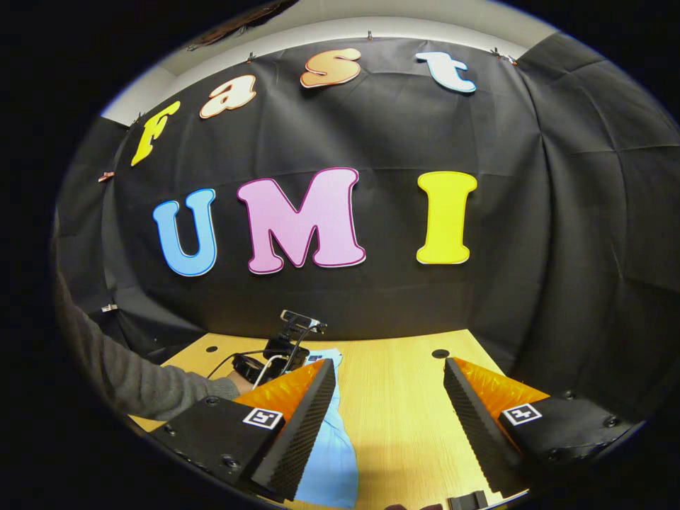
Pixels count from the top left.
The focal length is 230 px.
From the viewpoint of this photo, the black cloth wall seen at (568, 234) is 42.0 cm away.
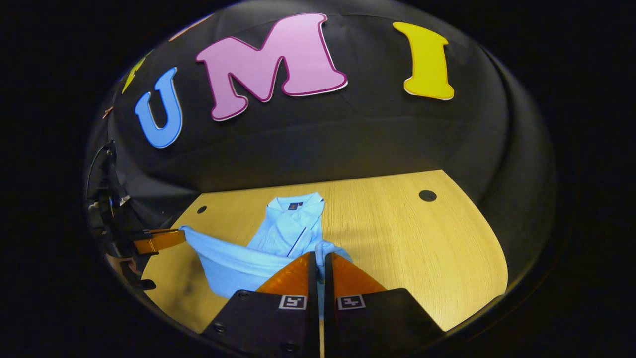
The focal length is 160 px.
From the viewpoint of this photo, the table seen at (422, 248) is 24.1 cm away.
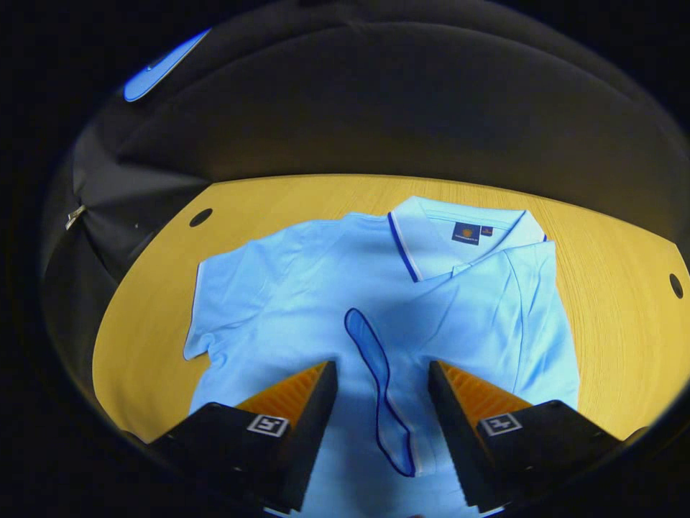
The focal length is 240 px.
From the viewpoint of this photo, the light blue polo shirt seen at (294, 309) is 18.1 cm away.
